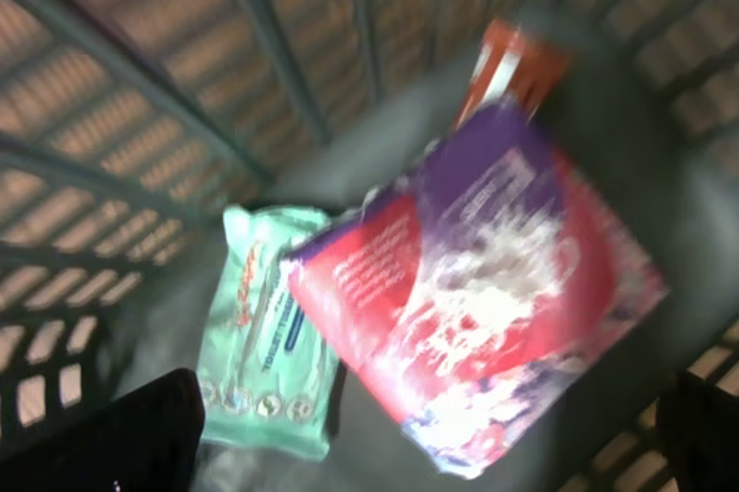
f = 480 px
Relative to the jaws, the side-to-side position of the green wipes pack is 8 cm left.
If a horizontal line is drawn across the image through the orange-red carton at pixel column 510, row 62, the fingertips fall below it.
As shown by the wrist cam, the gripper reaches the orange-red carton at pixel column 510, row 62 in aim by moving up.
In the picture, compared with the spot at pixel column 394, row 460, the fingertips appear higher.
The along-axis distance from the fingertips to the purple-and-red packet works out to 10 cm.
